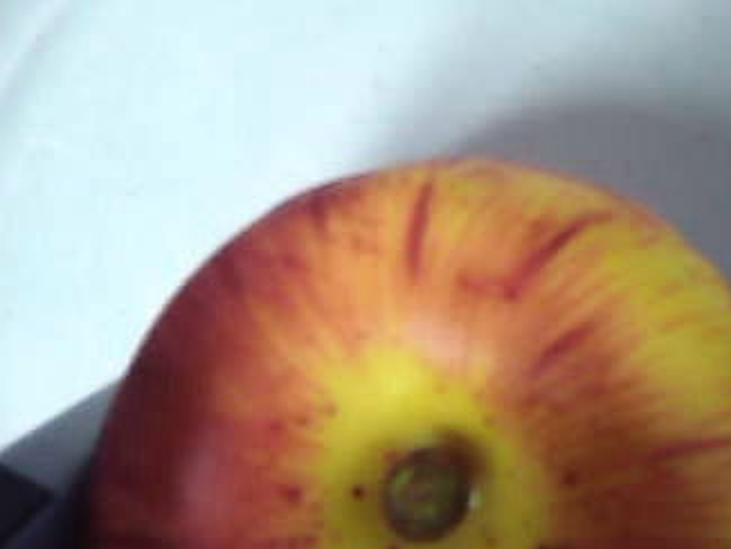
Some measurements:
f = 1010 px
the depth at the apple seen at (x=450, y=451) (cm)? 8.4 cm.
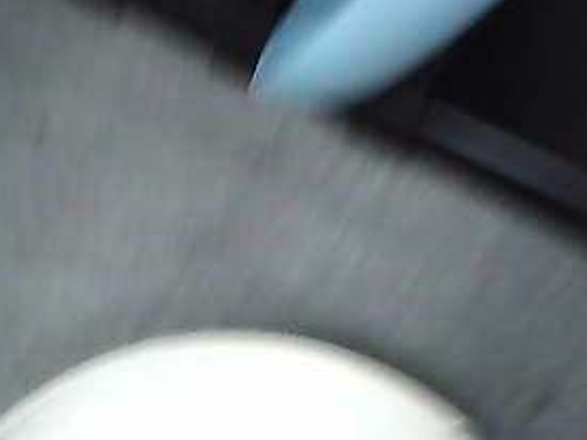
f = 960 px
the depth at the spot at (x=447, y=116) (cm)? 31.6 cm.
